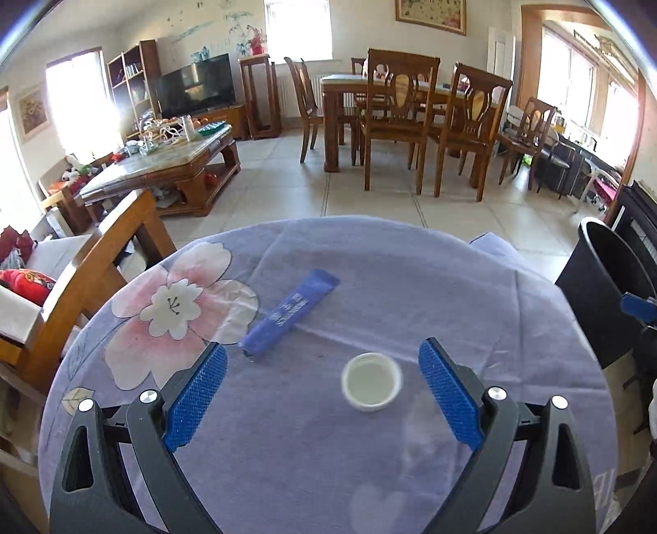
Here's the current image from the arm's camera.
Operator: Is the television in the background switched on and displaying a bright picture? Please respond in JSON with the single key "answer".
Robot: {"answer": "no"}
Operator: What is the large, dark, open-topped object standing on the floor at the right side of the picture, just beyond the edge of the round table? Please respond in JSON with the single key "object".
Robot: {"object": "black bin"}
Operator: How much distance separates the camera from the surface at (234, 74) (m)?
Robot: I'd estimate 2.28 metres.
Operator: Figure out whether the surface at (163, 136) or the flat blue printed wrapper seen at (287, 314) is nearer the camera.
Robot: It looks like the flat blue printed wrapper seen at (287, 314) is nearer.
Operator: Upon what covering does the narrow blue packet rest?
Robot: On the purple floral tablecloth
